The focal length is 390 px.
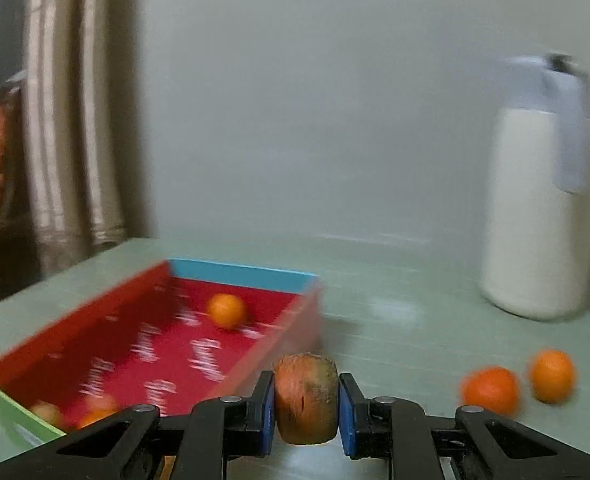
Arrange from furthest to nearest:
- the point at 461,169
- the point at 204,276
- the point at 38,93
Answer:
1. the point at 38,93
2. the point at 461,169
3. the point at 204,276

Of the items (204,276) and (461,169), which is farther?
(461,169)

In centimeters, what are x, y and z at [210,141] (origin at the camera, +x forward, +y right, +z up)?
(63.5, -13.8, 16.5)

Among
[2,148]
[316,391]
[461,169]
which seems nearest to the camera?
[316,391]

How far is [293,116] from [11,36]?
125.7 centimetres

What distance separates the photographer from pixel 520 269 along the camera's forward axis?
34.1cm

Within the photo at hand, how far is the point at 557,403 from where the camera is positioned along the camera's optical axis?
0.224 m

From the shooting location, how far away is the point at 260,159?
0.604m

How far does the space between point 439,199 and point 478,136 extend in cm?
10.1

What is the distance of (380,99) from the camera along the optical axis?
1.658 feet

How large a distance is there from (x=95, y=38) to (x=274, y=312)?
60.2 cm

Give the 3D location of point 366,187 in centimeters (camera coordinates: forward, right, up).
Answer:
(54.4, 9.9, 7.4)

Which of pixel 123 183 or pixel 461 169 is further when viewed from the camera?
pixel 123 183

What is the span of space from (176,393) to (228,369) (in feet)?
0.155

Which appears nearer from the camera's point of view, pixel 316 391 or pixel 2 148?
pixel 316 391

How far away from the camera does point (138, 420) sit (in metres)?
0.079

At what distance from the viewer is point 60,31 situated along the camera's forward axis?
0.563 meters

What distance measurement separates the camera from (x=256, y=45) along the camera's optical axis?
0.560 m

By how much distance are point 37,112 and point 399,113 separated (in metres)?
0.633

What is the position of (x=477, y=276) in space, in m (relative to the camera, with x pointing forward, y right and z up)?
(0.462, 0.229, -0.042)

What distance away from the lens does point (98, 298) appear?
11.83 inches

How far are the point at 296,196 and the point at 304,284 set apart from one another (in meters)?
0.279

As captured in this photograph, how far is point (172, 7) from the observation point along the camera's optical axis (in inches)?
23.76
